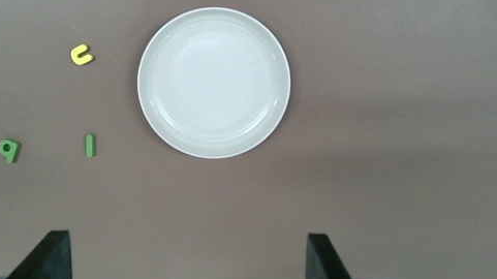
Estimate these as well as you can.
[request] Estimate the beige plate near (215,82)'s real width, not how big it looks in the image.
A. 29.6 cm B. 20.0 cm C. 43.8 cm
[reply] B.
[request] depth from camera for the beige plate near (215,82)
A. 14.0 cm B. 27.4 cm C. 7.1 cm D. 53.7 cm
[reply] D.
